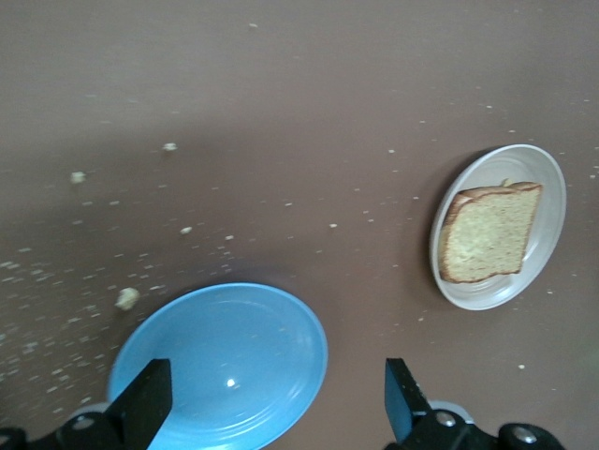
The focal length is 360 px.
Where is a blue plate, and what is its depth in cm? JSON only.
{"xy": [244, 346], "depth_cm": 35.4}
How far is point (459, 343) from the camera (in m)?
0.481
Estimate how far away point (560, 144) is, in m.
0.434
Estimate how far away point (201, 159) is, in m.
0.293
